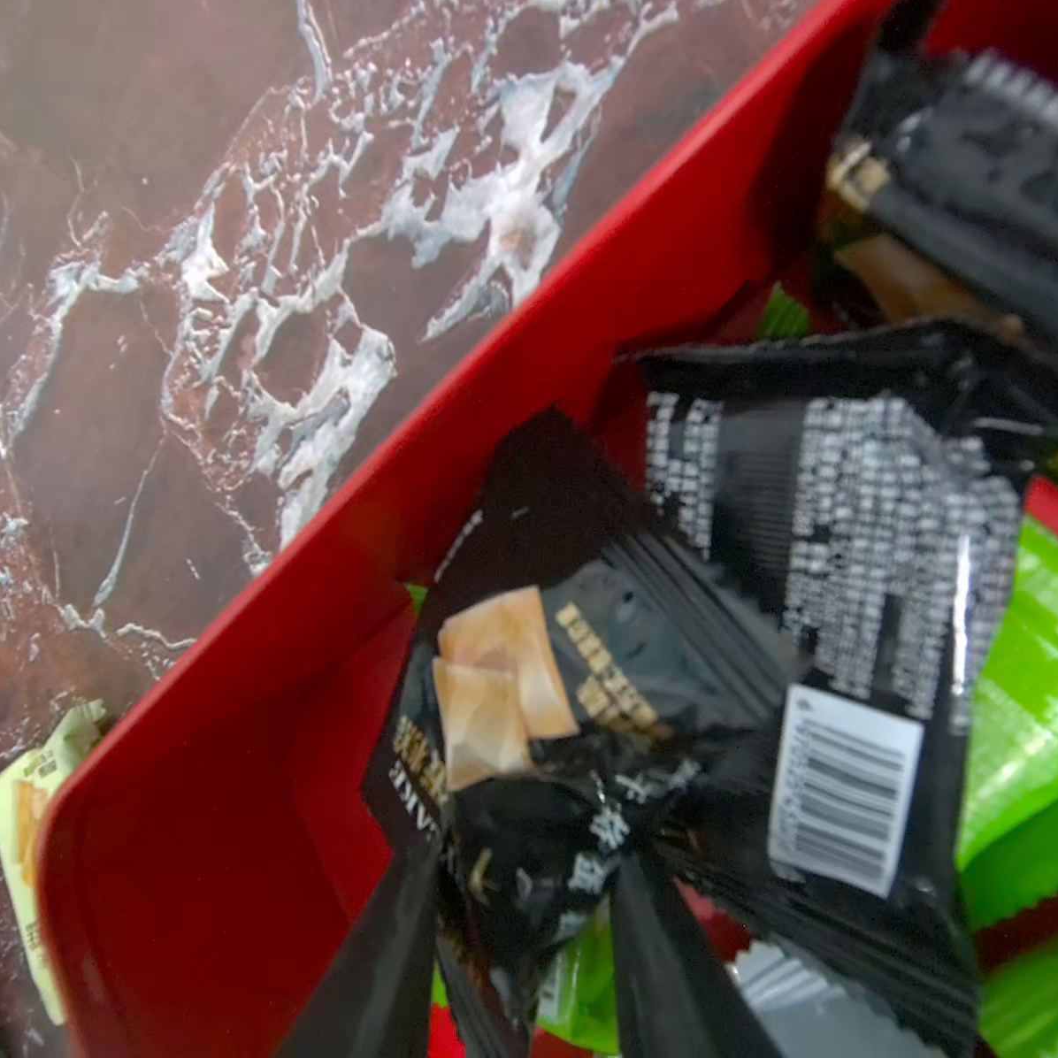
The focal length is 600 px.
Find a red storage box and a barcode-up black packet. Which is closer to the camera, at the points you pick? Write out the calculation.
Red storage box: at (213, 849), depth: about 12.8 cm
Barcode-up black packet: at (844, 458), depth: about 7.0 cm
Depths: 7.0 < 12.8
Answer: barcode-up black packet
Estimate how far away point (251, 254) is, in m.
0.16
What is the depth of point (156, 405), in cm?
18.0
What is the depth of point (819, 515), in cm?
7.2
